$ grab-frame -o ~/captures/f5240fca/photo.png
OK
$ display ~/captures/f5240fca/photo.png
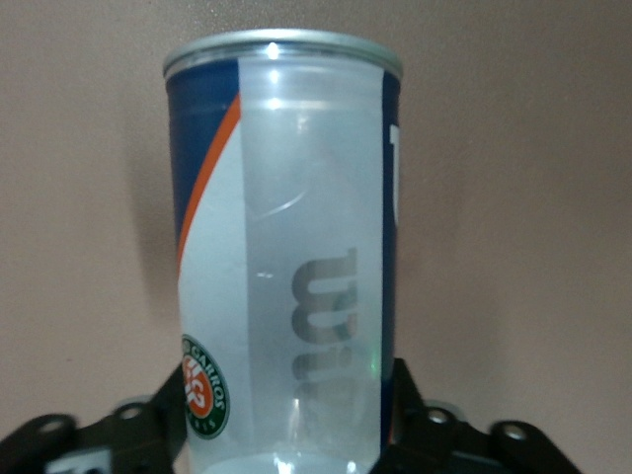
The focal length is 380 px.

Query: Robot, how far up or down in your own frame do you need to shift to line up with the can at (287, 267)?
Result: 0.062 m up
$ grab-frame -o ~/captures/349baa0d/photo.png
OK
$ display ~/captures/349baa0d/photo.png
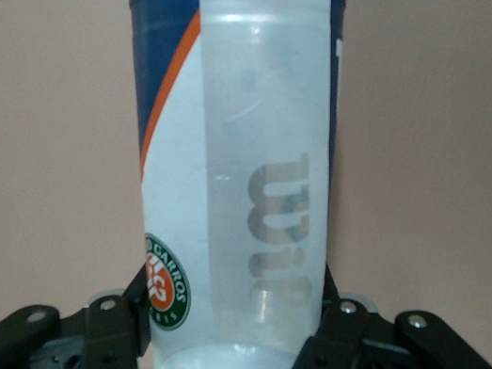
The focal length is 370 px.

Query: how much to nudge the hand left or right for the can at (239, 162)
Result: 0.005 m to the right
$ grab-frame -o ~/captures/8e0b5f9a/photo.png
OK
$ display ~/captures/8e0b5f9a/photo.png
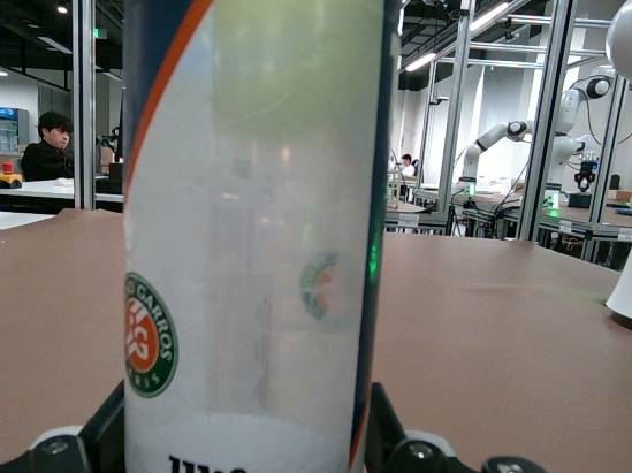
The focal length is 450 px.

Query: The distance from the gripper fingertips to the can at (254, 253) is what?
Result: 0.094 m
